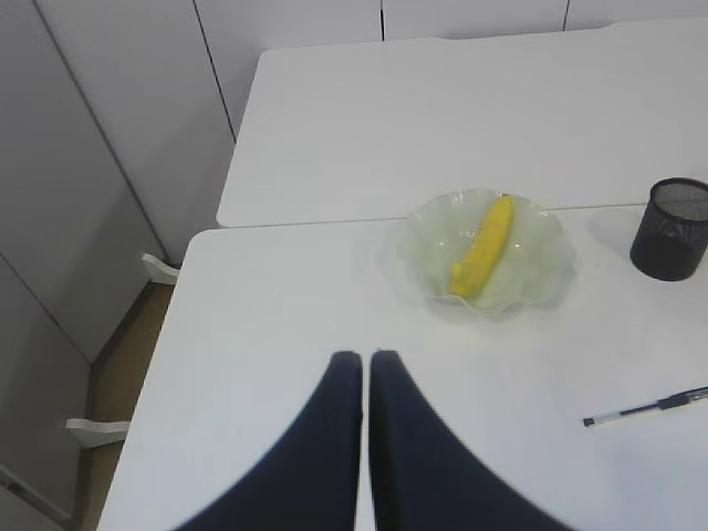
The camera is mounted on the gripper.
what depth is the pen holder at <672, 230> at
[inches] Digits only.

25

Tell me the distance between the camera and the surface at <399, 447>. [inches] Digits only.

3

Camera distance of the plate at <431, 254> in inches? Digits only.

29

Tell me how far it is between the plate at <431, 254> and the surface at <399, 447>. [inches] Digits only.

26

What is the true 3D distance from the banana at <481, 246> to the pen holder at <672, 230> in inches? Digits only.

9

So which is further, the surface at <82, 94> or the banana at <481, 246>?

surface at <82, 94>

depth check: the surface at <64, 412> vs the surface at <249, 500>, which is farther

surface at <64, 412>

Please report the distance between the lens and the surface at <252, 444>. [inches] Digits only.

23

